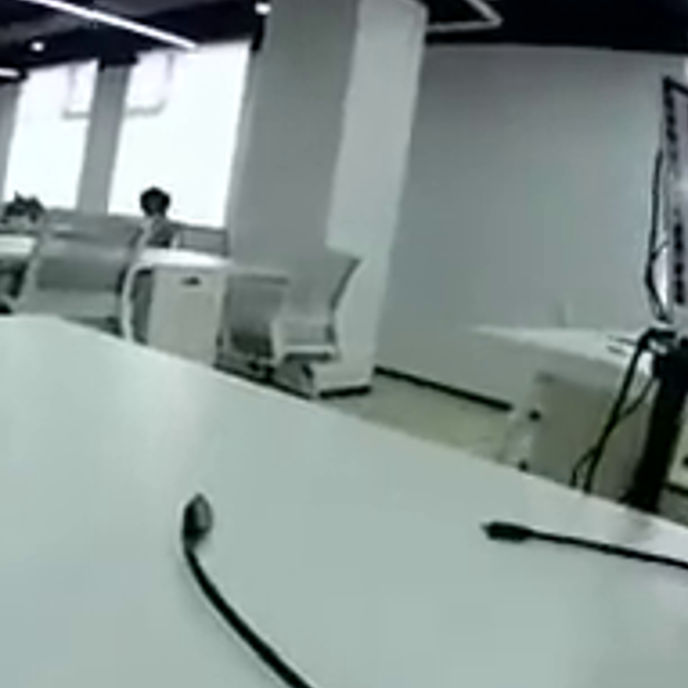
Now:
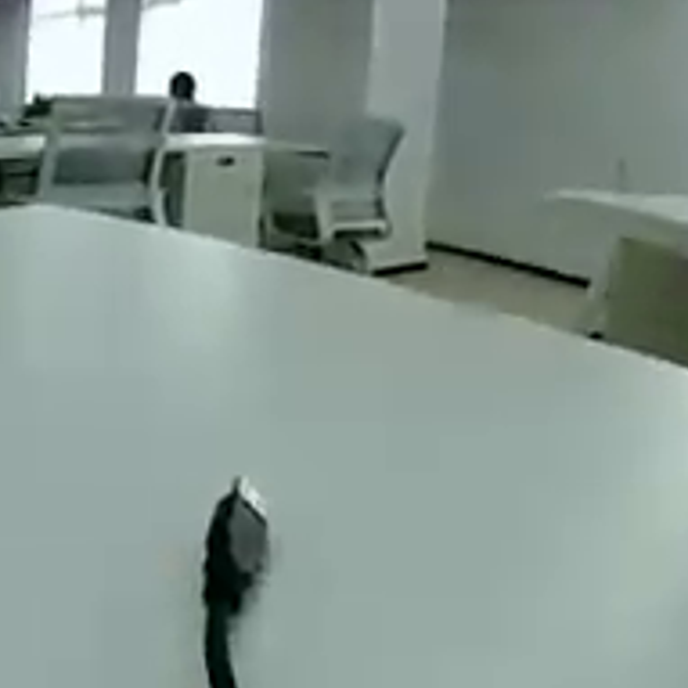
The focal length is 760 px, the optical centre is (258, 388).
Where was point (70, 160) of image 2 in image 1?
[51, 266]
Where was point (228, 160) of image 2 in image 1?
[194, 280]
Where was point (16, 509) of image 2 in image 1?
[84, 502]
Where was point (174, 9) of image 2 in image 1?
[153, 121]
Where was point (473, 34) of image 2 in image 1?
[433, 169]
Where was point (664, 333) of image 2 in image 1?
[580, 461]
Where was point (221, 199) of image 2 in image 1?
[184, 317]
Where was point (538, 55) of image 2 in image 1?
[492, 193]
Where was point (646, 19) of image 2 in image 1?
[596, 162]
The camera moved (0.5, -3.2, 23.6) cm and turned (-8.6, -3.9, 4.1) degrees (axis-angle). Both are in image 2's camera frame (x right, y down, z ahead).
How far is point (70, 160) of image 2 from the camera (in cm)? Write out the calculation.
Match in image 1: (51, 266)
Lens distortion: too large to triangulate
Estimated depth ≈ 226.6 cm
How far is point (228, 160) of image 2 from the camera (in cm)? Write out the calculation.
Match in image 1: (194, 280)
Lens distortion: too large to triangulate
Estimated depth ≈ 281.4 cm
